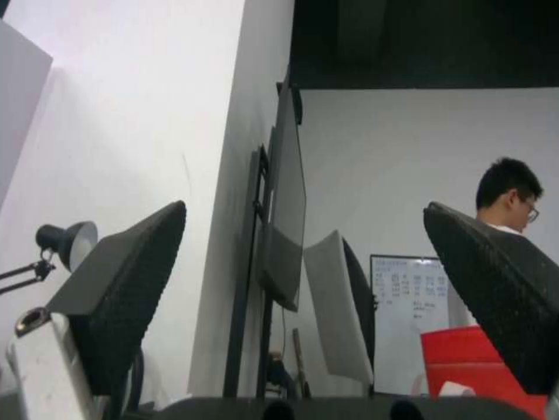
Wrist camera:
For the spot at <457, 100> versus the red bag at <467, 358>, the deeper object is the spot at <457, 100>.
From where the picture was taken, the spot at <230, 109> is about 1.06 m away.
The z-distance from the camera to the spot at <226, 348> is 1.13 m.
